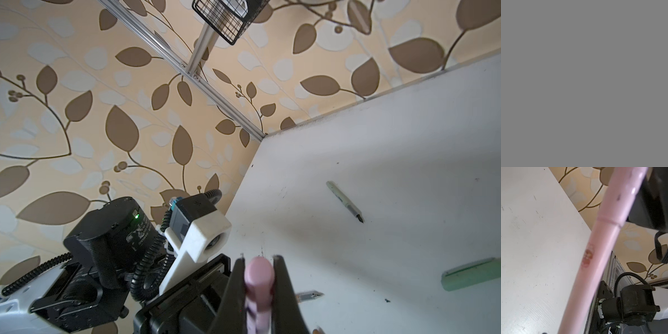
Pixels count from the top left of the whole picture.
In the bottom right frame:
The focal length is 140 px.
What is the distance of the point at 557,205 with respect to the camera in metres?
0.461

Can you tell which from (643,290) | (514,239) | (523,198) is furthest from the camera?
(643,290)

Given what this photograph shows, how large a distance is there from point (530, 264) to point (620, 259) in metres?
0.505

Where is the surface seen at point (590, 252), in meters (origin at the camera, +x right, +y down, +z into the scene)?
(0.002, 0.001, 0.066)

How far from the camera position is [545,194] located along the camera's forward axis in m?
0.432

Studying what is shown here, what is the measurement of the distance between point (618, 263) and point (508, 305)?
1.824ft

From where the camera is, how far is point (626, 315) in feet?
1.226

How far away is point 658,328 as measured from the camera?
26.68 inches

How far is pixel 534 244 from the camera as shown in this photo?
0.323 metres

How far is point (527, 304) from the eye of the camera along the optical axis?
0.836 ft

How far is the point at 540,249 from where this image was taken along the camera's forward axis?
0.333m

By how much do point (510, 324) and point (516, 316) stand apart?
16 millimetres

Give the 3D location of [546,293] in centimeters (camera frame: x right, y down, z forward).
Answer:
(-8.6, 9.0, 30.1)

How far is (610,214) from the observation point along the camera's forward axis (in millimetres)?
65

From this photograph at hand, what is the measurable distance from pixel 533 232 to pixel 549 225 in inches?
2.69

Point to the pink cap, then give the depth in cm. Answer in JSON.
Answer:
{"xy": [628, 181], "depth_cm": 6.5}

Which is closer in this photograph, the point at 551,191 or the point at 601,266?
the point at 601,266

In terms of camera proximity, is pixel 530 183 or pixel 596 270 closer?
pixel 596 270

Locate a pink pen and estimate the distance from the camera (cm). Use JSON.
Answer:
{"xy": [594, 269], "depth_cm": 6.5}
